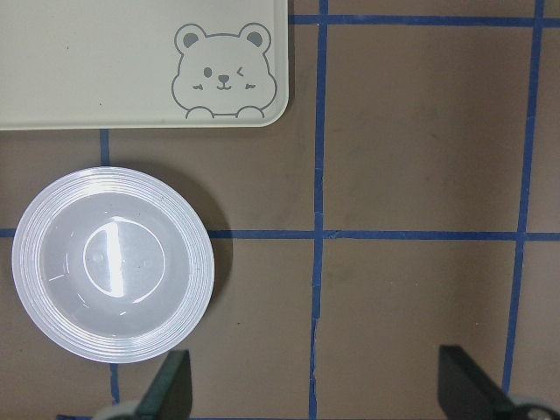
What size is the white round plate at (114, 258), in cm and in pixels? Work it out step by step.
Real span ≈ 22.1 cm
Opposite edges: (12, 265), (213, 265)
Apparent span = 213 - 12 = 201 px
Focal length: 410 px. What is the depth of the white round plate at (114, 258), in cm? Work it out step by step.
Distance = focal length * real span / apparent span = 410 * 22.1 / 201 = 45.1 cm
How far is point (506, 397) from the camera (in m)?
0.11
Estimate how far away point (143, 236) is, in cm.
46.7
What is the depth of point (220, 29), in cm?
44.2
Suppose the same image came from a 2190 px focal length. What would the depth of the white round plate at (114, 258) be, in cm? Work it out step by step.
Distance = focal length * real span / apparent span = 2190 * 22.1 / 201 = 240.8 cm
